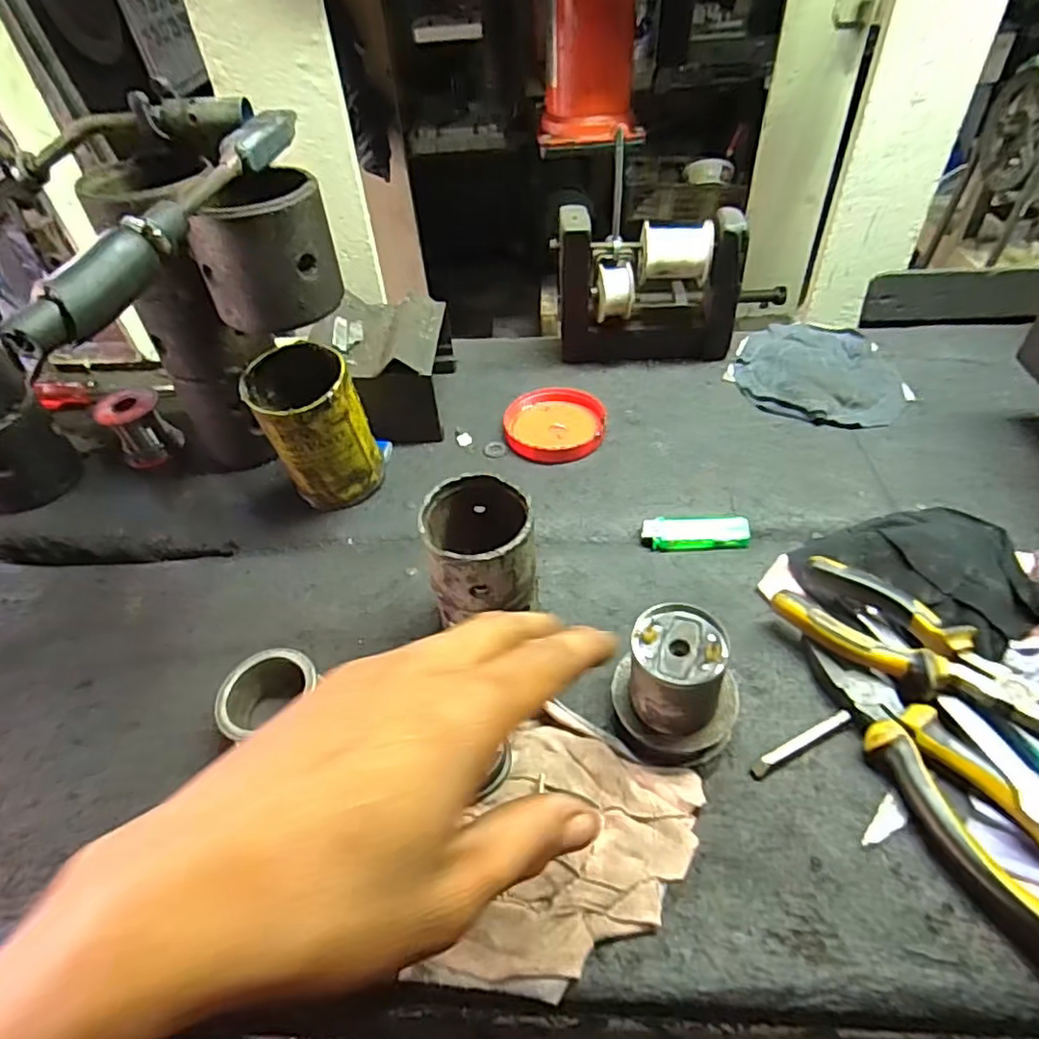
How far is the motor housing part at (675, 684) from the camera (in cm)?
36.3
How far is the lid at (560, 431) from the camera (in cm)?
56.9
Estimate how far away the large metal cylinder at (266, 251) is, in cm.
42.9
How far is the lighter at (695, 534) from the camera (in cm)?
48.1
